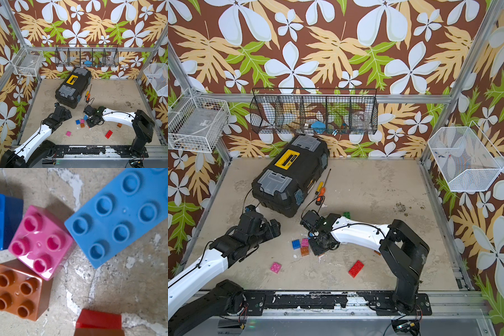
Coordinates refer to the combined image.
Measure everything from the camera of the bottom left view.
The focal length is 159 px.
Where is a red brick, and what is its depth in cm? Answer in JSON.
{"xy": [98, 318], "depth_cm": 11.6}
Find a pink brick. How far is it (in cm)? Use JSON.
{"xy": [41, 242], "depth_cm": 9.6}
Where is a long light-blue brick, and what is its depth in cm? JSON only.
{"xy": [128, 203], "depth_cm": 8.4}
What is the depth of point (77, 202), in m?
0.106
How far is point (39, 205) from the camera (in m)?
0.110
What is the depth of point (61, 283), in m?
0.123
